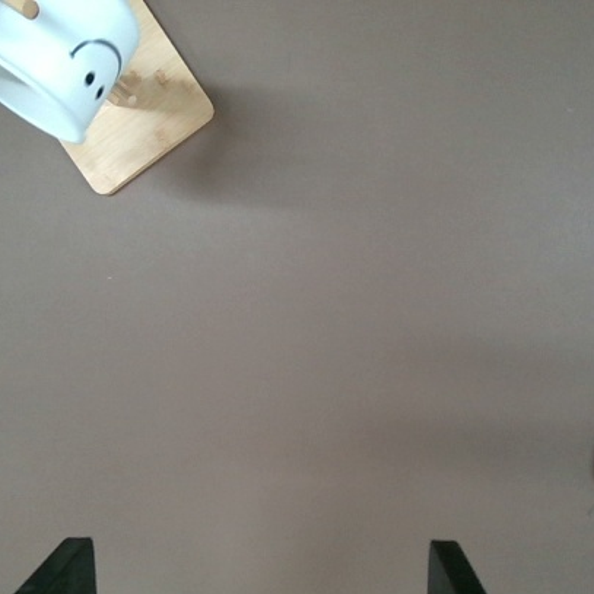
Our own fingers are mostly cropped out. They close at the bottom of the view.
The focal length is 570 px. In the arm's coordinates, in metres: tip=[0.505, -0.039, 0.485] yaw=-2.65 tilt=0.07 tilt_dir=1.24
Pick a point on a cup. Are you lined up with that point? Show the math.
Cup: pixel (51, 66)
Going straight down, the gripper lands at: (311, 353)
Offset right in the picture ~ -0.145 m
Offset up in the picture ~ 0.214 m
Picture right, in the arm's axes = (cos(yaw), sin(yaw)) = (cos(-2.65), sin(-2.65)) = (-0.882, -0.472)
Picture up, in the arm's axes = (-sin(yaw), cos(yaw)) = (0.472, -0.882)
Move = offset right * picture right + offset up * picture up = -0.145 * (-0.882, -0.472) + 0.214 * (0.472, -0.882) = (0.229, -0.120) m
Target = tip + move = (0.505, -0.039) + (0.229, -0.120) = (0.734, -0.159) m
Length of the move = sqrt(0.229**2 + (-0.120)**2) = 0.259 m
Lined up (within 0.02 m)? 0.259 >= 0.02, so no
